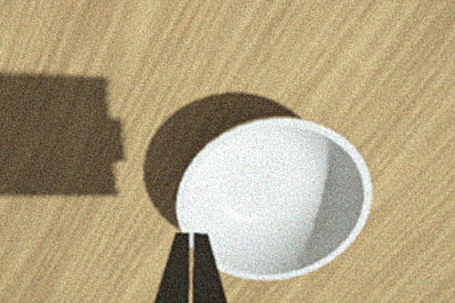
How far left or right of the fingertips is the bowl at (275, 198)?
4 centimetres right

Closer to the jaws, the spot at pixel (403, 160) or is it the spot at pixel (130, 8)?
The spot at pixel (130, 8)

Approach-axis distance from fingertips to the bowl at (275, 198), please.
6 centimetres

